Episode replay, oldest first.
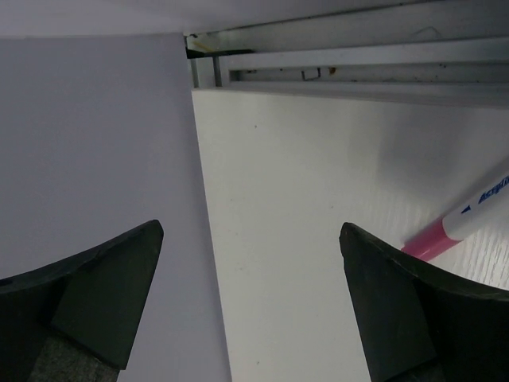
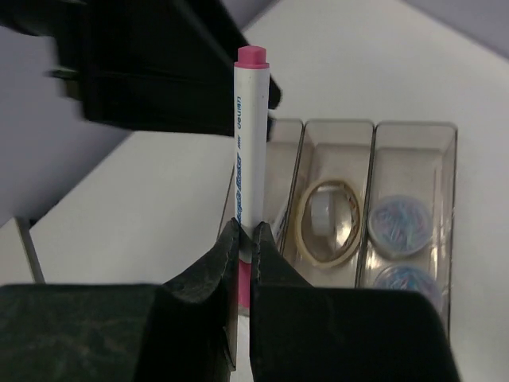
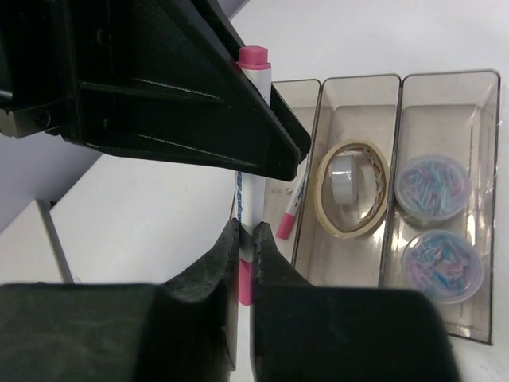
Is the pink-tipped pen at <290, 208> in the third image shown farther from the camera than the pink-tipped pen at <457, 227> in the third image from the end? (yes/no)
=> Yes
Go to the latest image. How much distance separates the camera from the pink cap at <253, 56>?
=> About 10.3 centimetres
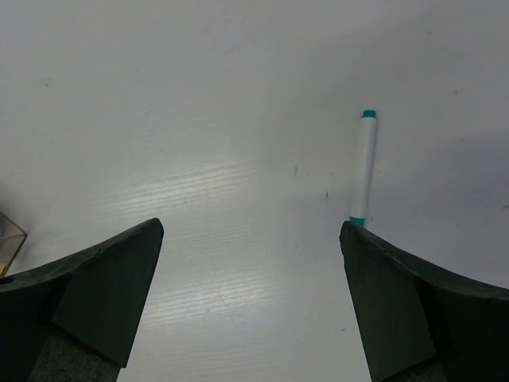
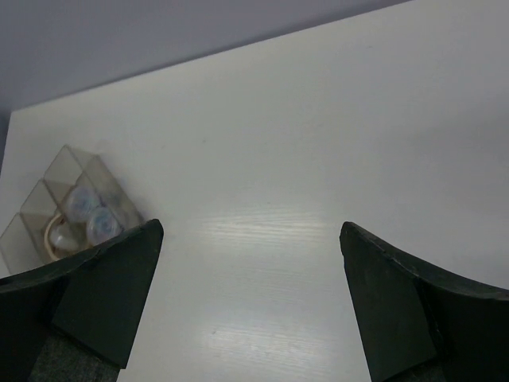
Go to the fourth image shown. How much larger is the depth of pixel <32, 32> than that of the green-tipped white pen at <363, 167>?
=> About 5.4 centimetres
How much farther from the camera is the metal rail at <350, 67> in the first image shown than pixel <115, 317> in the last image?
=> 6.7 centimetres
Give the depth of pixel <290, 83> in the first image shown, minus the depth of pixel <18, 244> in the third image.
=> -36.2 centimetres
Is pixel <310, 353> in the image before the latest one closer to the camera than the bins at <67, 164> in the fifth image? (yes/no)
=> Yes
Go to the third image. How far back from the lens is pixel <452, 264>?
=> About 25.2 centimetres
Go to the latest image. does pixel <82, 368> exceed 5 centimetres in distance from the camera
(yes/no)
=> Yes
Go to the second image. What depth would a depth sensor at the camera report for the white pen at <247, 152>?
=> About 11.7 centimetres
